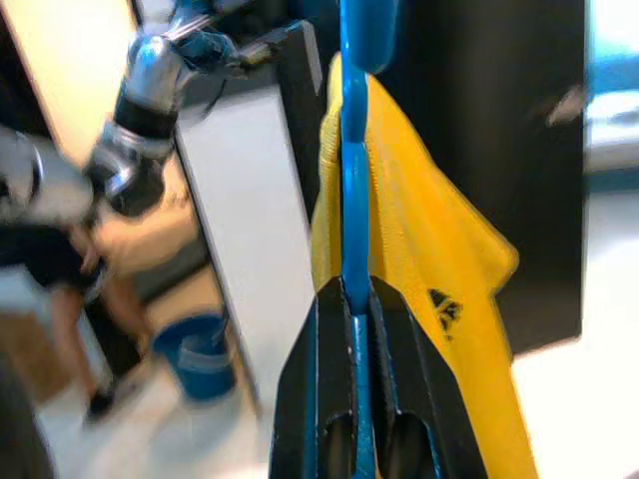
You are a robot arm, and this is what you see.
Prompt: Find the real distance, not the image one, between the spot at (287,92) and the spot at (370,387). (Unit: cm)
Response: around 87.1 cm

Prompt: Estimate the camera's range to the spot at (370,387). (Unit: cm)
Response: around 7.4 cm

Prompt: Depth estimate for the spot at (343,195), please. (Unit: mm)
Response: around 100 mm

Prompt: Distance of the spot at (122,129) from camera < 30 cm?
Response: no

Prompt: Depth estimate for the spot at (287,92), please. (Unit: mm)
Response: around 874 mm

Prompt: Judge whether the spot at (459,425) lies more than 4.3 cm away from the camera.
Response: yes

